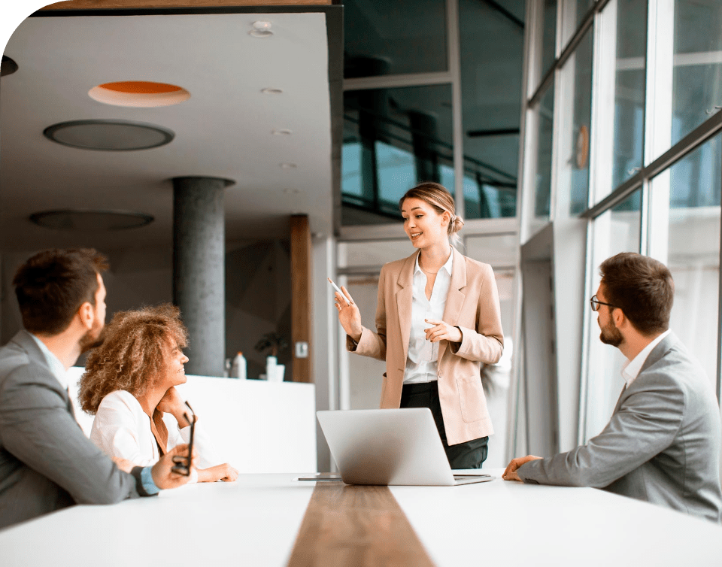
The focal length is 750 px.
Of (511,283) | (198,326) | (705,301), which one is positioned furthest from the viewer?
(511,283)

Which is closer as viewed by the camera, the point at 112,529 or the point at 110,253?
the point at 112,529

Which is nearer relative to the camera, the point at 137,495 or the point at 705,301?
the point at 137,495

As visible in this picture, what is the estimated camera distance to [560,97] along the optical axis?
24.1 ft

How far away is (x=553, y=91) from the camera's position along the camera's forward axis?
769 cm

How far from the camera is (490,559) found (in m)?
0.95

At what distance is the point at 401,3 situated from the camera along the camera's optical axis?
9.24 metres

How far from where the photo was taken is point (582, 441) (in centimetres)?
617

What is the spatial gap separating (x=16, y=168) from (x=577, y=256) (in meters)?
4.78

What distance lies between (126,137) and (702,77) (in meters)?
3.69

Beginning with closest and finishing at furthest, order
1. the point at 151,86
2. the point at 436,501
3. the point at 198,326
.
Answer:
the point at 436,501
the point at 151,86
the point at 198,326

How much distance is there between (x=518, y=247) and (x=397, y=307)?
700 centimetres

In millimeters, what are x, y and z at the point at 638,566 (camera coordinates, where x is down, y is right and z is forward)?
(341, 334, 904)

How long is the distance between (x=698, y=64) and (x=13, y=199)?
613 centimetres

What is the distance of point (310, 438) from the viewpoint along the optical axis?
7246 mm

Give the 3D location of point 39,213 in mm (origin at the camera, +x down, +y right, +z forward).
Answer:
(-740, -3382, 7902)

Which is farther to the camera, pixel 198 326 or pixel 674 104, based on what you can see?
pixel 198 326

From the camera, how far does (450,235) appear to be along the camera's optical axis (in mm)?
2771

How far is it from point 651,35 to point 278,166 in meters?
3.06

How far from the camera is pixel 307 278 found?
8.48 meters

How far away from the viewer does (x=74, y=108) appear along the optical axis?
4707 mm

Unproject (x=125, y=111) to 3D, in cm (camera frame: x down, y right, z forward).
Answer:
(-109, -150, 477)

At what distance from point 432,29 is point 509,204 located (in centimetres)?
237
